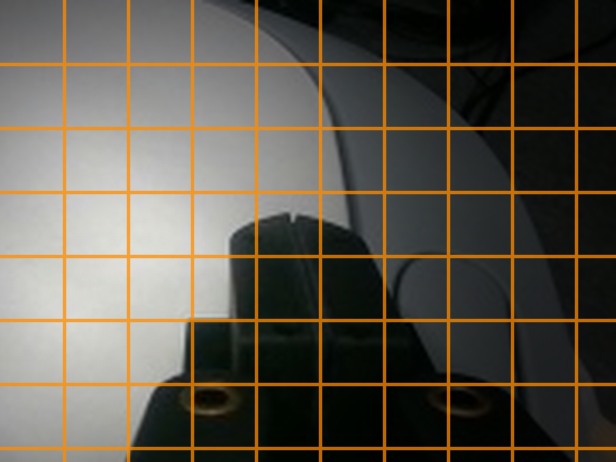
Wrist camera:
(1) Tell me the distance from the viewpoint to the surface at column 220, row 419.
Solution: 6.8cm.
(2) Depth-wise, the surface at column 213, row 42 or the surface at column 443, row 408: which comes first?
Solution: The surface at column 443, row 408.
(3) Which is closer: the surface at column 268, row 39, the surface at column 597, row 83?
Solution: The surface at column 268, row 39.
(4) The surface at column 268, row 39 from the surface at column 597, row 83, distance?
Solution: 149.2cm.
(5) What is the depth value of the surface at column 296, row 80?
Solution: 15.7cm.
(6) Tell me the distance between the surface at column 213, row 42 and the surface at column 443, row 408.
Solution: 11.1cm.
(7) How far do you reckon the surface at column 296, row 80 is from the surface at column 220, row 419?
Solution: 10.2cm.
